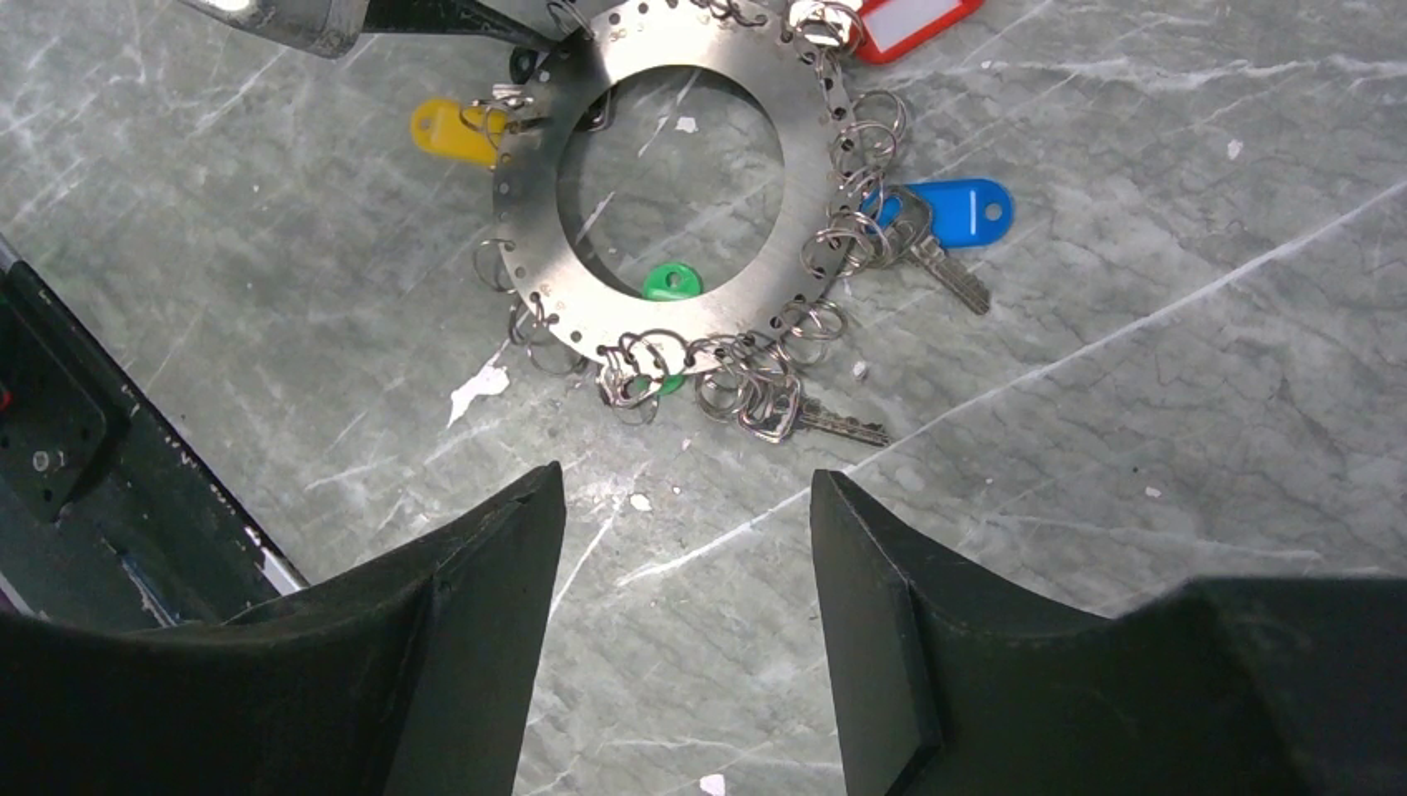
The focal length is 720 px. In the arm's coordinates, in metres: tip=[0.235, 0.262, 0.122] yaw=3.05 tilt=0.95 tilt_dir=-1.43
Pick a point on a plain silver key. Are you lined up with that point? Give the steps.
Plain silver key: at (830, 427)
Spot straight below the gripper: (797, 459)
Gap right in the image ≈ 0.012 m
Gap up in the image ≈ 0.011 m
Image right, in the arm's axes = (cos(yaw), sin(yaw)) = (cos(3.05), sin(3.05)) = (-0.996, 0.091)
Image up, in the arm's axes = (-sin(yaw), cos(yaw)) = (-0.091, -0.996)
Move = gap right × image right + gap up × image up = 0.012 × (-0.996, 0.091) + 0.011 × (-0.091, -0.996) = (-0.013, -0.010) m
New position = tip + move = (0.235, 0.262) + (-0.013, -0.010) = (0.222, 0.252) m
Length of the move = √((-0.013)² + (-0.010)²) = 0.016 m
Lined up (within 0.02 m)? 0.016 < 0.02, so yes
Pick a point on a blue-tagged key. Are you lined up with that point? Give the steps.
Blue-tagged key: at (964, 209)
Spot straight below the gripper: (797, 459)
Gap right in the image ≈ 0.057 m
Gap up in the image ≈ 0.083 m
Image right, in the arm's axes = (cos(yaw), sin(yaw)) = (cos(3.05), sin(3.05)) = (-0.996, 0.091)
Image up, in the arm's axes = (-sin(yaw), cos(yaw)) = (-0.091, -0.996)
Move = gap right × image right + gap up × image up = 0.057 × (-0.996, 0.091) + 0.083 × (-0.091, -0.996) = (-0.064, -0.077) m
New position = tip + move = (0.235, 0.262) + (-0.064, -0.077) = (0.171, 0.185) m
Length of the move = √((-0.064)² + (-0.077)²) = 0.100 m
Lined up (within 0.02 m)? 0.100 ≥ 0.02, so no
